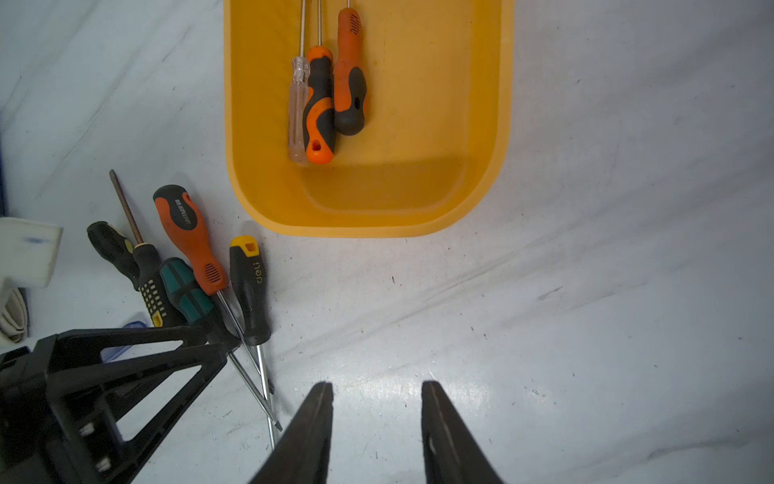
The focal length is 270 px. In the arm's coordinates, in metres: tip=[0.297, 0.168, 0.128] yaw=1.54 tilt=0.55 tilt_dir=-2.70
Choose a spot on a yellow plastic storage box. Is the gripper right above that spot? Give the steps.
Yellow plastic storage box: at (406, 175)
Going straight down, the gripper lands at: (419, 317)
Gap right in the image ≈ -0.010 m
Gap up in the image ≈ 0.100 m
Image right, in the arm's axes = (cos(yaw), sin(yaw)) = (cos(1.54), sin(1.54)) = (0.031, 1.000)
Image up, in the arm's axes = (-sin(yaw), cos(yaw)) = (-1.000, 0.031)
Move = gap right × image right + gap up × image up = -0.010 × (0.031, 1.000) + 0.100 × (-1.000, 0.031) = (-0.100, -0.007) m
Goal = tip + move = (0.297, 0.168) + (-0.100, -0.007) = (0.197, 0.161) m
Length of the move = √((-0.100)² + (-0.007)²) = 0.100 m
Lined up (within 0.02 m)? 0.100 ≥ 0.02, so no
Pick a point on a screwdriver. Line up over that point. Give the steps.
Screwdriver: at (348, 71)
Going straight down, the gripper lands at: (419, 317)
Gap right in the image ≈ -0.047 m
Gap up in the image ≈ 0.163 m
Image right, in the arm's axes = (cos(yaw), sin(yaw)) = (cos(1.54), sin(1.54)) = (0.031, 1.000)
Image up, in the arm's axes = (-sin(yaw), cos(yaw)) = (-1.000, 0.031)
Move = gap right × image right + gap up × image up = -0.047 × (0.031, 1.000) + 0.163 × (-1.000, 0.031) = (-0.164, -0.042) m
Goal = tip + move = (0.297, 0.168) + (-0.164, -0.042) = (0.133, 0.126) m
Length of the move = √((-0.164)² + (-0.042)²) = 0.169 m
Lined up before the move (within 0.02 m)? 0.169 ≥ 0.02, so no
